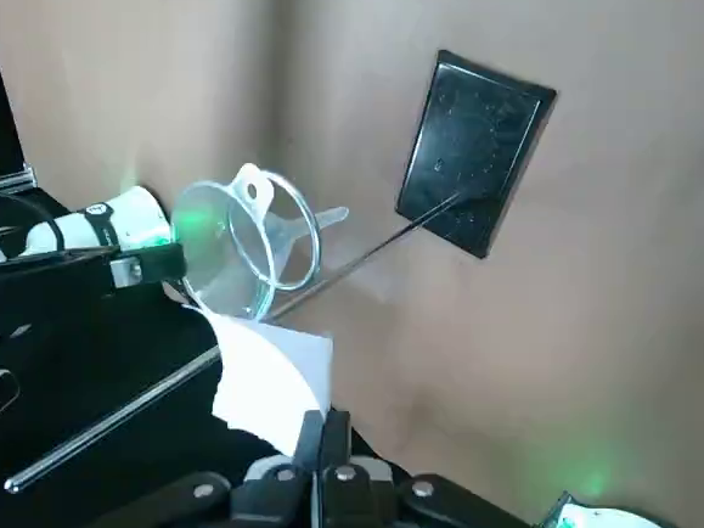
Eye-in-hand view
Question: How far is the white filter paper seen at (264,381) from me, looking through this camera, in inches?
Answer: 7.0 inches

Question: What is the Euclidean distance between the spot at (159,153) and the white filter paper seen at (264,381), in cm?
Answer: 86.2 centimetres

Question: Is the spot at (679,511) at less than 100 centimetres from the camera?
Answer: yep

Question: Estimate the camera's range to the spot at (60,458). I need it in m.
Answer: 0.260 metres

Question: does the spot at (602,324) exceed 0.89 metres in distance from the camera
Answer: nope

